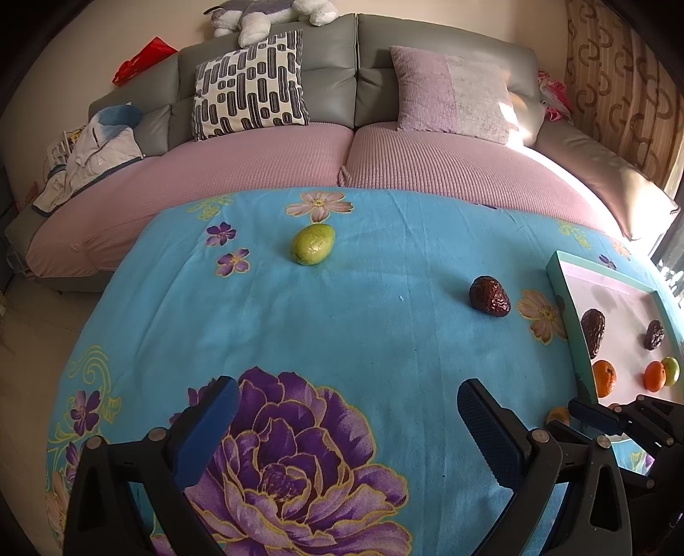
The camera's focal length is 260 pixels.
Measured across, the green fruit at pixel (312,244) comes to 5.2 centimeters.
The estimated depth of the green fruit at pixel (312,244) from the camera is 25.1 centimeters.
The patterned cushion at pixel (250,87) is at a depth of 54.9 centimeters.
The straight-line distance between the patterned cushion at pixel (250,87) and the green fruit at pixel (312,244) is 70.0 centimeters.
